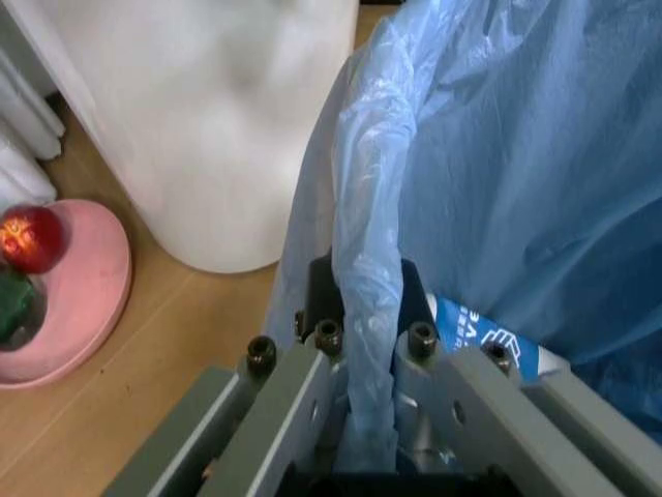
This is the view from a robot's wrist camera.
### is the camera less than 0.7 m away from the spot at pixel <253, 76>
Yep

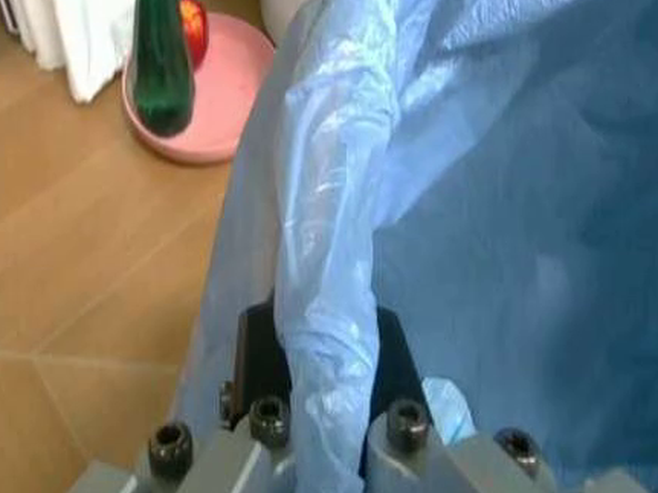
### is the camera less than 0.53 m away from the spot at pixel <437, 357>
Yep

